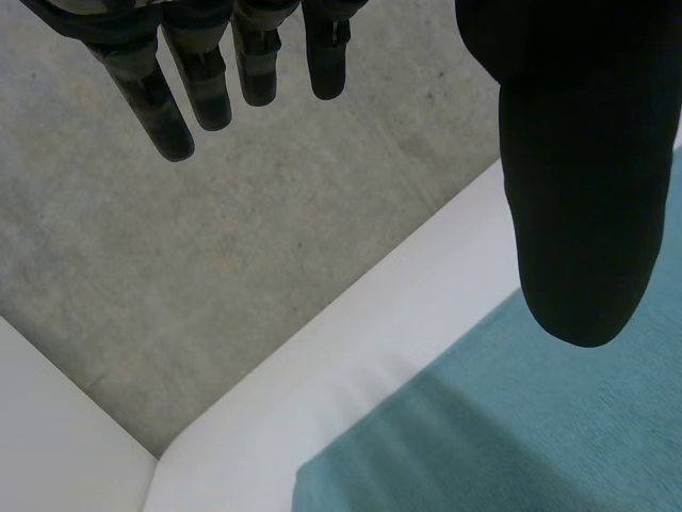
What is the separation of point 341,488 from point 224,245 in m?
0.399

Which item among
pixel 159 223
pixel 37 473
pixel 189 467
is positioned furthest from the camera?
pixel 159 223

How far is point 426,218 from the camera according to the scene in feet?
2.214

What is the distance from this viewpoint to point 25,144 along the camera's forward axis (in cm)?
52.9

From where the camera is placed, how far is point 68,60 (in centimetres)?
53.2

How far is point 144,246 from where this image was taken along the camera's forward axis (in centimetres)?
57.6

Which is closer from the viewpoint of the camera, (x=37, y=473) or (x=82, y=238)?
(x=37, y=473)

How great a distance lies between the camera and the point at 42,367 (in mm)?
526

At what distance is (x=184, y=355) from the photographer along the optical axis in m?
0.604

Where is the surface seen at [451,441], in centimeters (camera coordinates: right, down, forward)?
(6.8, 11.3, 25.9)

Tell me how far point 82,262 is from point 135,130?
192 millimetres

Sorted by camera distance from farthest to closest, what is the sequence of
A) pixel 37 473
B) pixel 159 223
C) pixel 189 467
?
1. pixel 159 223
2. pixel 189 467
3. pixel 37 473

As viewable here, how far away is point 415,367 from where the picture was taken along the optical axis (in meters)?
0.352

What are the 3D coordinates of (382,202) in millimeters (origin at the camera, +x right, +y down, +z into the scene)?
(62, -90, 656)

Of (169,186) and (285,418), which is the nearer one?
(285,418)

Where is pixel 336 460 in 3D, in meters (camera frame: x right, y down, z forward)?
(-0.004, 0.153, 0.317)

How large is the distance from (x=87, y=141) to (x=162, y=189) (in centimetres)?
10.9

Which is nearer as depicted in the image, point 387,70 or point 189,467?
point 189,467

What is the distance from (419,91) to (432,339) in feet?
1.445

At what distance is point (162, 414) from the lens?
604 mm

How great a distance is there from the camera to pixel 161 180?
0.573m

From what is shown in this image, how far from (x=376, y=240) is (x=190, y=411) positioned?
1.244 feet

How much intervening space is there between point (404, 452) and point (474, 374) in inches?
2.85
